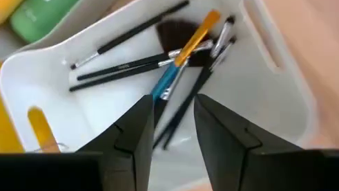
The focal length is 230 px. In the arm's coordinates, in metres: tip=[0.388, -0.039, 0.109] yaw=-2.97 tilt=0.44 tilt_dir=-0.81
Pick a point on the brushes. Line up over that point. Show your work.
Brushes: pixel (136, 70)
Spot straight below the gripper: (197, 90)
Error right in the image ≈ -0.059 m
Error up in the image ≈ 0.018 m
Image right, in the arm's axes = (cos(yaw), sin(yaw)) = (cos(-2.97), sin(-2.97)) = (-0.985, -0.171)
Image up, in the arm's axes = (-sin(yaw), cos(yaw)) = (0.171, -0.985)
Move = error right * image right + error up * image up = -0.059 * (-0.985, -0.171) + 0.018 * (0.171, -0.985) = (0.061, -0.008) m
New position = tip + move = (0.388, -0.039) + (0.061, -0.008) = (0.449, -0.047) m
Length of the move = sqrt(0.061^2 + (-0.008)^2) = 0.062 m
Lined up before the move (within 0.02 m)? 0.062 >= 0.02, so no
